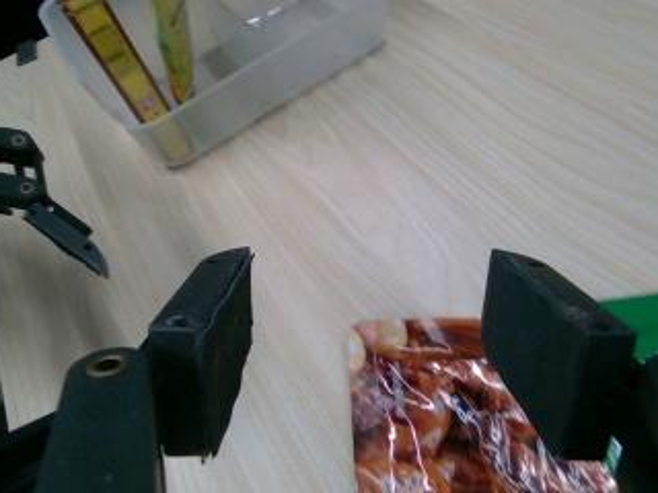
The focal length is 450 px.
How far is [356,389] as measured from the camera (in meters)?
0.217

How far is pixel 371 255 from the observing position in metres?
0.264

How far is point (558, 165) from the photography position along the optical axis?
0.272 metres

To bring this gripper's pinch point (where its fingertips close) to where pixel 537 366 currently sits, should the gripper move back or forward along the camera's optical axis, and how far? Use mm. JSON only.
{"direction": "back", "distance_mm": 31}

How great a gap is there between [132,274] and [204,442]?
24.6 cm

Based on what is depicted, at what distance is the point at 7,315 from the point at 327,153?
0.243 m

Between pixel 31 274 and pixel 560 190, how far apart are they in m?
0.353

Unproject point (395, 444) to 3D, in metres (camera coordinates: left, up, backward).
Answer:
(-0.030, -0.088, -0.198)

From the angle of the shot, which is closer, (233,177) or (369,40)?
(233,177)

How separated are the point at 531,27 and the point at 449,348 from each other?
0.274m

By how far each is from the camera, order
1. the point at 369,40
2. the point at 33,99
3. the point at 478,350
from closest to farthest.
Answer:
1. the point at 478,350
2. the point at 369,40
3. the point at 33,99

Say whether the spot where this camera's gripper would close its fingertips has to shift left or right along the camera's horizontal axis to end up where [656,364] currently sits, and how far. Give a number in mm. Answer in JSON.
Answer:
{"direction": "right", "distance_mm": 41}

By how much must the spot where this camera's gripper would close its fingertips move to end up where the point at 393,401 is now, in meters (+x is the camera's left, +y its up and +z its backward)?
(-0.022, -0.066, -0.096)

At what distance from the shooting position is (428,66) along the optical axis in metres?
0.346

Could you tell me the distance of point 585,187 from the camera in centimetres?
26.0

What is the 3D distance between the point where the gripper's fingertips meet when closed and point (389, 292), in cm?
14.0

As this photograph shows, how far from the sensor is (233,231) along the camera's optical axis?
0.966ft

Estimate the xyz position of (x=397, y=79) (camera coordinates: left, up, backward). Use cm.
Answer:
(-5.3, 12.9, -34.5)

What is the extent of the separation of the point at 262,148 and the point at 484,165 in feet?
0.515

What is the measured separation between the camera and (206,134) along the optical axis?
0.323m

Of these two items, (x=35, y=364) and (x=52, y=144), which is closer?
(x=35, y=364)

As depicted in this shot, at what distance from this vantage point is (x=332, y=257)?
10.56 inches

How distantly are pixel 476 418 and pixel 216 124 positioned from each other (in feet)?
0.828

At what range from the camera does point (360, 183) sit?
29.5cm

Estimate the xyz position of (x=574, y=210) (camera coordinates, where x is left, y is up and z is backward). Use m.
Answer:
(-0.139, 0.020, -0.254)

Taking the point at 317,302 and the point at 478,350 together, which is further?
the point at 317,302

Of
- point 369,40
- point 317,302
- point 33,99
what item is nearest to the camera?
point 317,302
